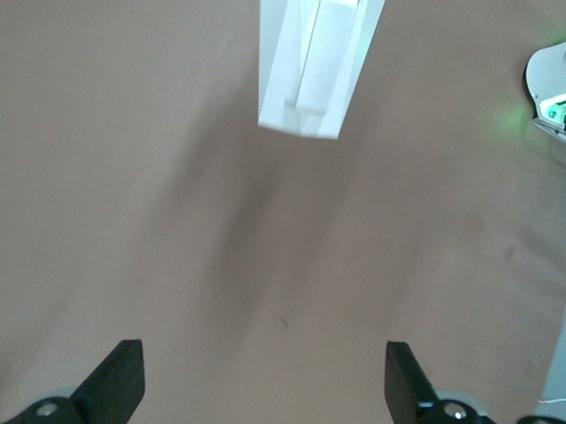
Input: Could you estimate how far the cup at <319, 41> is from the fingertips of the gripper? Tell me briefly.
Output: Around 24.3 centimetres to the cup at <319, 41>.
